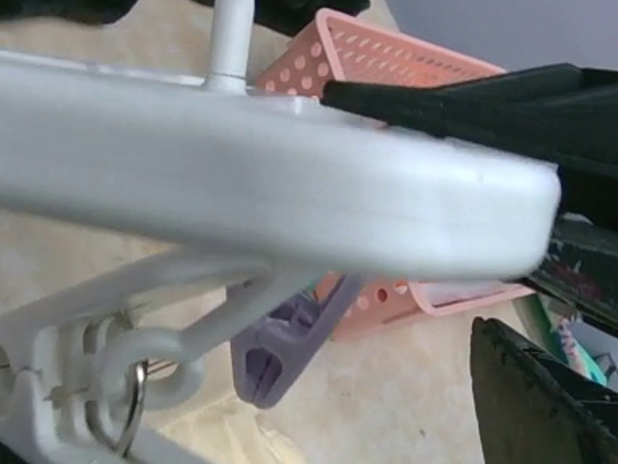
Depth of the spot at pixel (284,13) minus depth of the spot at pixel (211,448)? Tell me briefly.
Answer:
Around 19.8 cm, I think.
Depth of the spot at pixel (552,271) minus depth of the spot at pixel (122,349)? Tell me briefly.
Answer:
Around 6.0 cm, I think.
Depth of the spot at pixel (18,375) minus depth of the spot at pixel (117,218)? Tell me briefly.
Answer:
Around 2.8 cm, I think.
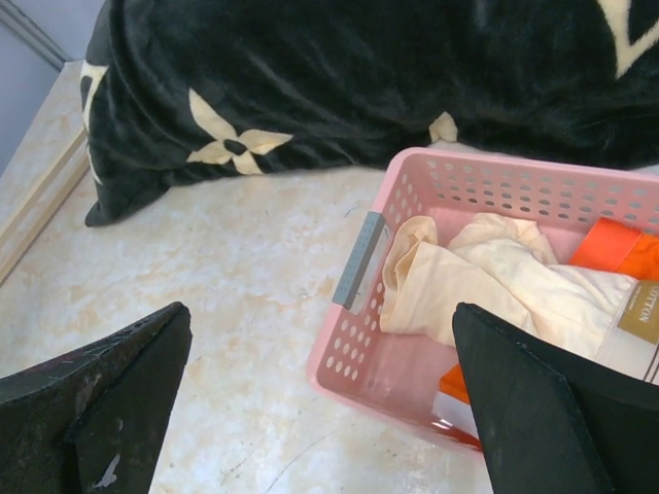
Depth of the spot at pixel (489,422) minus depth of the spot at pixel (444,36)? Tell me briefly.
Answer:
Around -22.9 cm, I think.
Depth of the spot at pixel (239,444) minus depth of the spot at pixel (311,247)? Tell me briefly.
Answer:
Around -6.4 cm, I think.
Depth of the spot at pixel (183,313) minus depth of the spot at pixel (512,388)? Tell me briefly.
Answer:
Around 4.3 cm, I think.
